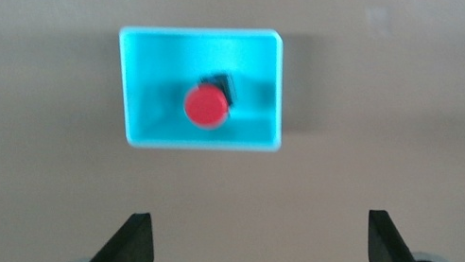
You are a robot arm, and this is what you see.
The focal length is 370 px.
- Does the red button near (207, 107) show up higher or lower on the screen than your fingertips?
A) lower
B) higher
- B
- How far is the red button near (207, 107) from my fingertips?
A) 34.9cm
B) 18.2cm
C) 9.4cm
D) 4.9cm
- B
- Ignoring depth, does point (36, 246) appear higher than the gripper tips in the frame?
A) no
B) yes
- A
